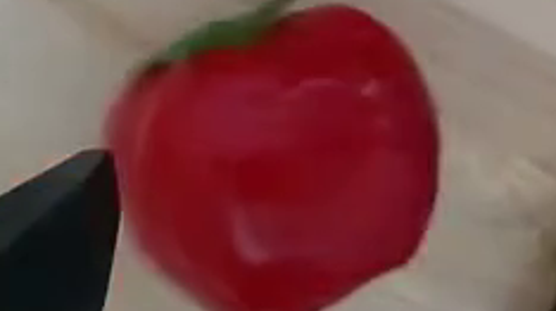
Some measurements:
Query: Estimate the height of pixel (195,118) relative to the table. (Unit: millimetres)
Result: Pixel (195,118) is 53mm above the table.
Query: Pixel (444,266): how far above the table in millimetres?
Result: Pixel (444,266) is 0mm above the table.
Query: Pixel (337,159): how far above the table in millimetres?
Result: Measured up from the table, pixel (337,159) is at 60mm.
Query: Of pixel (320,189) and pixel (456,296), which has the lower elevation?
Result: Of pixel (320,189) and pixel (456,296), pixel (456,296) is lower.
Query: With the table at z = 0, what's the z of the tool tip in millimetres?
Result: The fingertips are 89mm off the table.
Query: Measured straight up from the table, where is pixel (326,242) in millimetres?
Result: Measured up from the table, pixel (326,242) is at 58mm.
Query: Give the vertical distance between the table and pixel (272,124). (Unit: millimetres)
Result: Relative to the table, the height of pixel (272,124) is 58mm.
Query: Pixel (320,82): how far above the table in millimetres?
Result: Relative to the table, the height of pixel (320,82) is 58mm.
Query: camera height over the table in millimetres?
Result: The camera is 190mm above the table.
